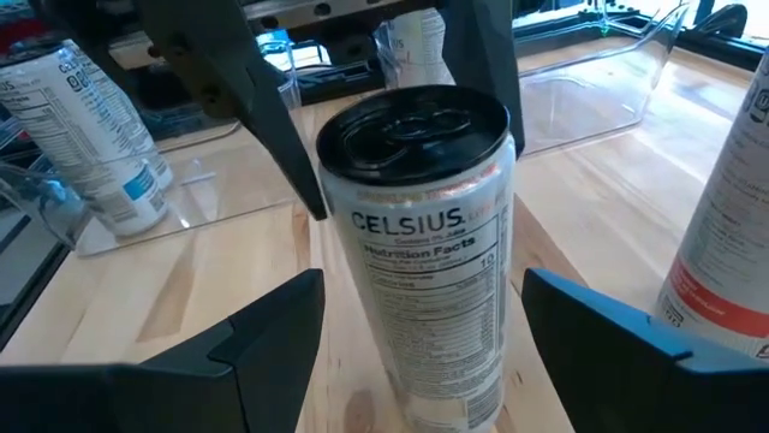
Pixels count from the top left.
The silvery-white can at 118,112 sits, compared with the soda can at 714,295, to the left in the photo.
Looking at the image, the soda can at 714,295 is positioned relative to the silvery-white can at 118,112 in this vertical direction: down.
the depth move for the silvery-white can at 118,112 to reach the soda can at 714,295, relative to the camera, is closer
